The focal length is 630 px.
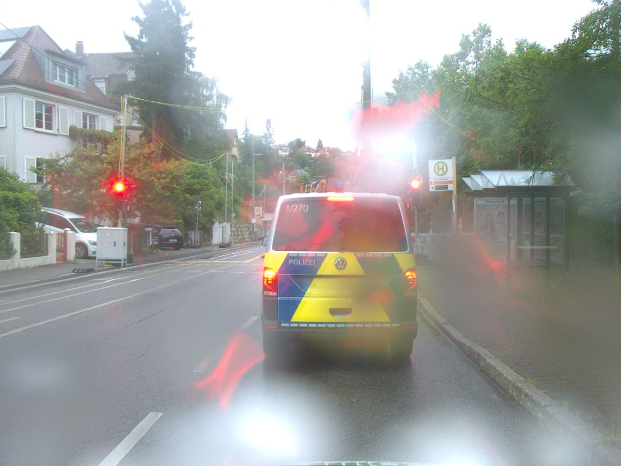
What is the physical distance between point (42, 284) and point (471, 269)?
13074mm

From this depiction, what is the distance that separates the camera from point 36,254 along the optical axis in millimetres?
21492

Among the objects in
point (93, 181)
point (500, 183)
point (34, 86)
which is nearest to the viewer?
point (500, 183)

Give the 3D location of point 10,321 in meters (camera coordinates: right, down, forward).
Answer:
(-4.83, 1.35, 10.23)

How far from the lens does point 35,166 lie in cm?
3516

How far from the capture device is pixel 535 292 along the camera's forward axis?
12668 mm

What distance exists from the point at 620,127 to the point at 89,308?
444 inches

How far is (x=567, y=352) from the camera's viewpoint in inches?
283

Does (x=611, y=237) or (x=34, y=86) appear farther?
(x=34, y=86)

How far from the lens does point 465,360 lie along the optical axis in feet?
24.6

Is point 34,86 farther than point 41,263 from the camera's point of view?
Yes

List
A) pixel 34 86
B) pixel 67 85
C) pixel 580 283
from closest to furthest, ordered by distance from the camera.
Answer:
pixel 580 283 < pixel 34 86 < pixel 67 85

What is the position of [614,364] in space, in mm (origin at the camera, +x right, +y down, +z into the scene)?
(3194, 1314, 6523)

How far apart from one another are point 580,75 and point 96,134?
105 feet

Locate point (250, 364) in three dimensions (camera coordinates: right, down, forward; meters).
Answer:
(-0.67, 1.40, 7.01)

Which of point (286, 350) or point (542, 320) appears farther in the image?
point (542, 320)

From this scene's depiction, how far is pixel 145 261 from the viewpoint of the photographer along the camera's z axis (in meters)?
26.5

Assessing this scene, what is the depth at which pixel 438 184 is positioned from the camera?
62.5 ft

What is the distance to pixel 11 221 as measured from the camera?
791 inches

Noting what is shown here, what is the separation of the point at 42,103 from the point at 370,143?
30357 mm

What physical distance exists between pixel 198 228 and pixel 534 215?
88.0 feet

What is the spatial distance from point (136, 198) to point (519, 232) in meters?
17.1

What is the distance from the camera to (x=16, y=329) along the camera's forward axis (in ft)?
30.5
